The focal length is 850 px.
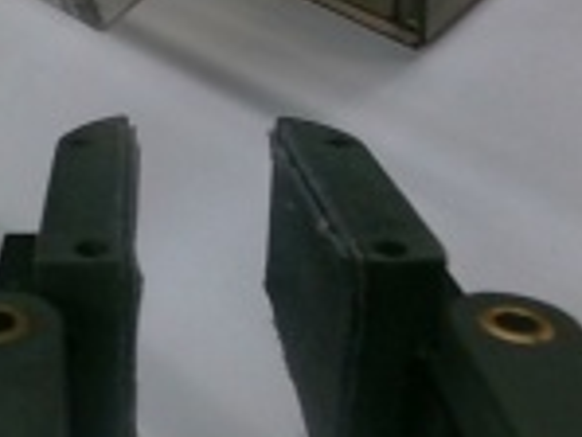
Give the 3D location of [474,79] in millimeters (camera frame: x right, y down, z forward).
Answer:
(39, -31, 194)

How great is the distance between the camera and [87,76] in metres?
0.206

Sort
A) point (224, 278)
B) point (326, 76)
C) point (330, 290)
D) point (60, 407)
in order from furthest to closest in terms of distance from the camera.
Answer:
point (326, 76) > point (224, 278) > point (330, 290) > point (60, 407)

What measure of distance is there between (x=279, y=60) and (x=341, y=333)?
13.3 cm

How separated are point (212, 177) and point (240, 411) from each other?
0.053 metres

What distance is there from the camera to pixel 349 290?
7.8 cm

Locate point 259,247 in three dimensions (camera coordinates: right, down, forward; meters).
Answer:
(-0.007, 0.006, 0.174)

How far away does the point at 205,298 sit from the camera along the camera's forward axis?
16.8 centimetres

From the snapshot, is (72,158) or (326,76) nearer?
(72,158)

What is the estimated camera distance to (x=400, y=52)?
0.661 feet

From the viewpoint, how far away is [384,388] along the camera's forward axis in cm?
8.1

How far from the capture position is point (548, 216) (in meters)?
0.173

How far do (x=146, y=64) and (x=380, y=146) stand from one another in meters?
0.062

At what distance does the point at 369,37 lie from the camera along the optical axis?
0.206 meters

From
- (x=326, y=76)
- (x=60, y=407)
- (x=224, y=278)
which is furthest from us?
(x=326, y=76)

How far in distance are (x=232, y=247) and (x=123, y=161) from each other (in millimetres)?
85

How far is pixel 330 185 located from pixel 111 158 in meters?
0.023

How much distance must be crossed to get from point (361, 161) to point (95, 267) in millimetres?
36

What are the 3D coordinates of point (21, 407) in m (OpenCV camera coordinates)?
(-0.019, 0.013, 0.059)

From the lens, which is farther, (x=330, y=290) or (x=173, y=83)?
(x=173, y=83)

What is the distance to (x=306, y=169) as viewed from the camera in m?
0.093

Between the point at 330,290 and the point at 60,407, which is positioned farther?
the point at 330,290

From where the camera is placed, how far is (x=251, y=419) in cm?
15.3
